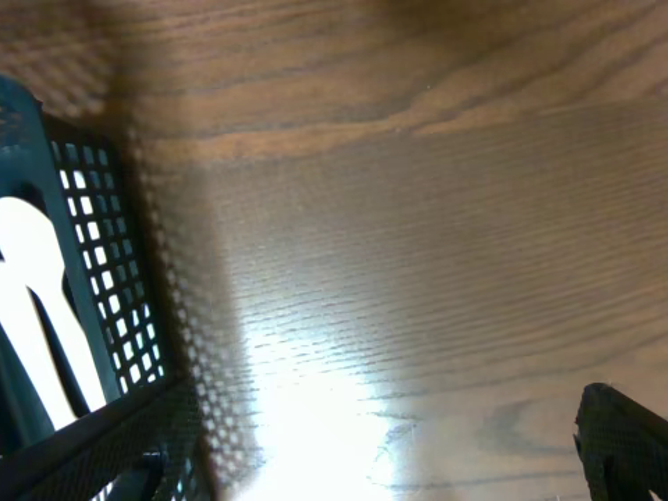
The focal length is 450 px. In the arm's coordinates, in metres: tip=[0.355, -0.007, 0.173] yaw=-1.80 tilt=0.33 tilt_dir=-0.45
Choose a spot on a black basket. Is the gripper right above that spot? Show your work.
Black basket: pixel (18, 155)
Spot straight below the gripper: (363, 273)
Offset right in the image ≈ -0.193 m
Offset up in the image ≈ 0.069 m
Image right, in the arm's axes = (cos(yaw), sin(yaw)) = (cos(-1.80), sin(-1.80)) = (-0.227, -0.974)
Image up, in the arm's axes = (-sin(yaw), cos(yaw)) = (0.974, -0.227)
Move = offset right * image right + offset up * image up = -0.193 * (-0.227, -0.974) + 0.069 * (0.974, -0.227) = (0.111, 0.172) m
Goal = tip + move = (0.355, -0.007) + (0.111, 0.172) = (0.466, 0.165) m
Length of the move = sqrt(0.111^2 + 0.172^2) = 0.205 m
Lined up (within 0.02 m)? 0.205 >= 0.02, so no
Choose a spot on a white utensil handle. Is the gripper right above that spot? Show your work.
White utensil handle: pixel (6, 291)
Spot straight below the gripper: (363, 273)
Offset right in the image ≈ -0.204 m
Offset up in the image ≈ -0.007 m
Image right, in the arm's axes = (cos(yaw), sin(yaw)) = (cos(-1.80), sin(-1.80)) = (-0.227, -0.974)
Image up, in the arm's axes = (-sin(yaw), cos(yaw)) = (0.974, -0.227)
Move = offset right * image right + offset up * image up = -0.204 * (-0.227, -0.974) + (-0.007) * (0.974, -0.227) = (0.039, 0.200) m
Goal = tip + move = (0.355, -0.007) + (0.039, 0.200) = (0.394, 0.193) m
Length of the move = sqrt(0.039^2 + 0.200^2) = 0.204 m
Lined up (within 0.02 m)? 0.204 >= 0.02, so no
